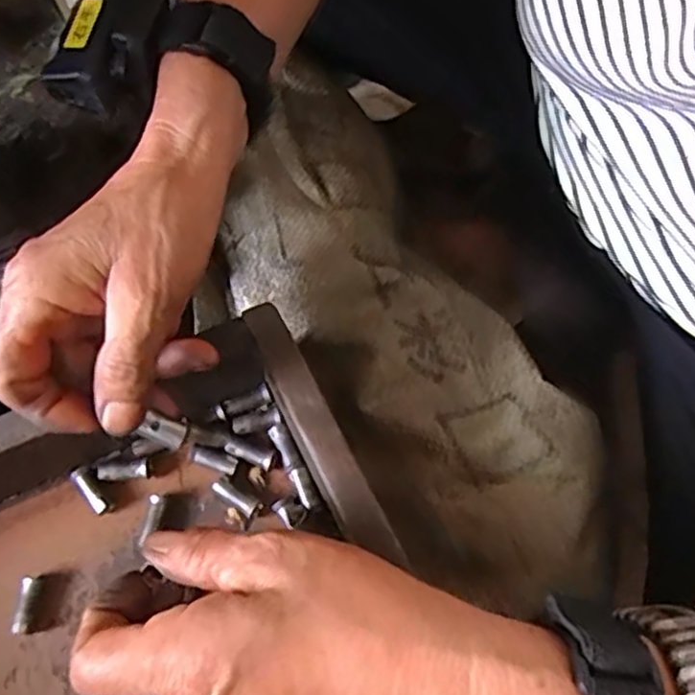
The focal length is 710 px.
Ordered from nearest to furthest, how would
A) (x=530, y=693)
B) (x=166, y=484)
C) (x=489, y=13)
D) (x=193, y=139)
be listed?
1. (x=530, y=693)
2. (x=193, y=139)
3. (x=166, y=484)
4. (x=489, y=13)

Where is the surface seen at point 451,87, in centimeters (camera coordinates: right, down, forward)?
(8.5, -21.3, 58.0)

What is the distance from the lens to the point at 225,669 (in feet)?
0.695

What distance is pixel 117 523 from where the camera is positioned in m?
0.343

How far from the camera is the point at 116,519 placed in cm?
34.3

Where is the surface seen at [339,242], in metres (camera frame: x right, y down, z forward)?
(-0.004, -0.057, 0.383)

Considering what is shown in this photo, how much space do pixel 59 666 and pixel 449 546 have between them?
189 millimetres

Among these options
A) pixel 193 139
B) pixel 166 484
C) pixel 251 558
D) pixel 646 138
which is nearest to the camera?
pixel 251 558

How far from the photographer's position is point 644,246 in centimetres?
35.1

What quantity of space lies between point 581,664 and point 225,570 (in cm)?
11.5

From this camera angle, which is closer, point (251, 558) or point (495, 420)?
point (251, 558)

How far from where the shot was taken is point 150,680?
0.708ft

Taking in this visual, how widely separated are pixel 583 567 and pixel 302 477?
0.454ft

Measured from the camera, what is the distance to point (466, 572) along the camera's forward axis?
13.66 inches

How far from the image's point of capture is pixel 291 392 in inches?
12.28

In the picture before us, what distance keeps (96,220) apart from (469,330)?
0.692ft

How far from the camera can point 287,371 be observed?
1.033 ft

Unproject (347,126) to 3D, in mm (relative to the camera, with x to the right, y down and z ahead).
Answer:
(0, -141, 449)

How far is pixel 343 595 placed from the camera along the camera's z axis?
22.3 centimetres

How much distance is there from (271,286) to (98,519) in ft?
0.488

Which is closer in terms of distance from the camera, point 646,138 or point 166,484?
point 646,138

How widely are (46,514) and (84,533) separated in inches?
0.88

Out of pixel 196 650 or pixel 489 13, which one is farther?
pixel 489 13
